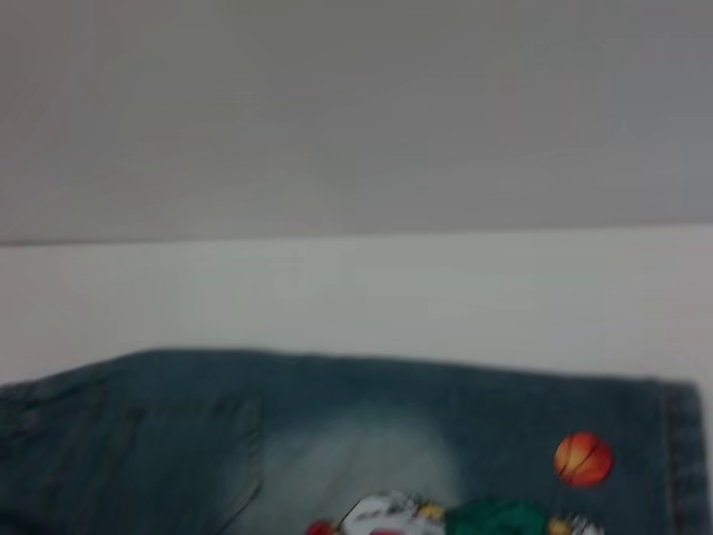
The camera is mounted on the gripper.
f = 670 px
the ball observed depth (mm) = 336
